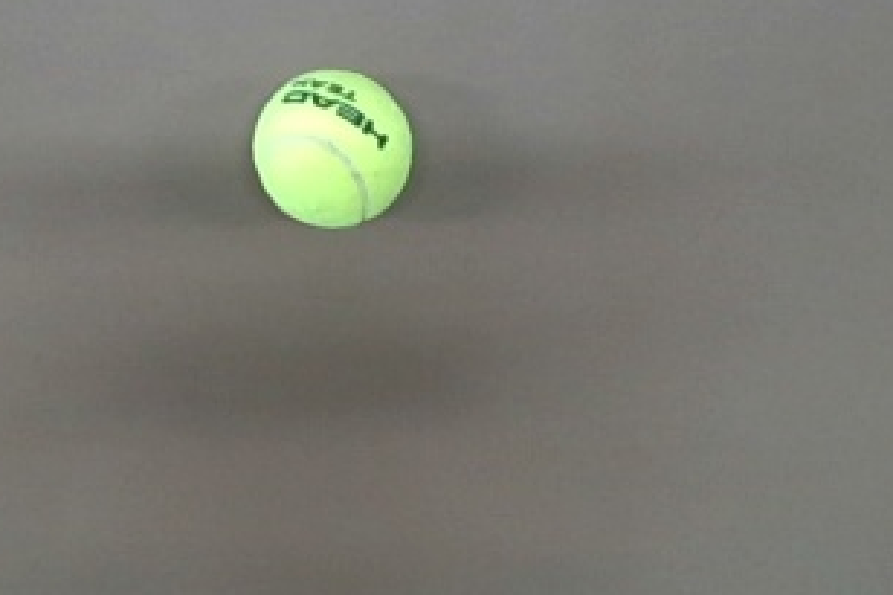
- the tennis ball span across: 6.4 cm.
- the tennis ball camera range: 44.7 cm.
